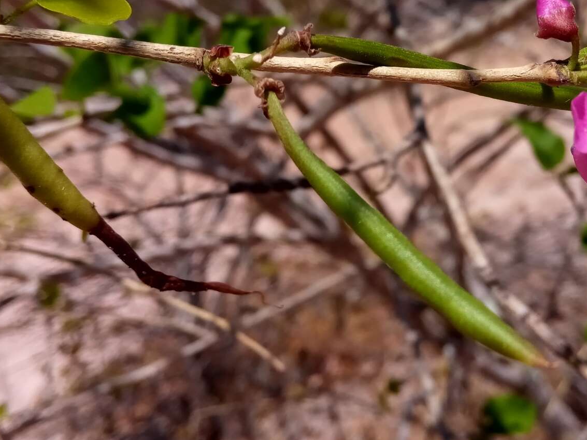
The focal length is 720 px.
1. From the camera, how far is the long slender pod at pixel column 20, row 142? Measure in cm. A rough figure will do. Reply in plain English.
Depth: 11 cm.
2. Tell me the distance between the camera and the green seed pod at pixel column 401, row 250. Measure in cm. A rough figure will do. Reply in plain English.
Somewhere near 11 cm.
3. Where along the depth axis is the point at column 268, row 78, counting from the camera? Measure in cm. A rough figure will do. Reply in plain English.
I'd estimate 12 cm.
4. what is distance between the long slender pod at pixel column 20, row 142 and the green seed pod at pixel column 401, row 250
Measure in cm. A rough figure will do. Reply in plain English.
Looks like 6 cm.
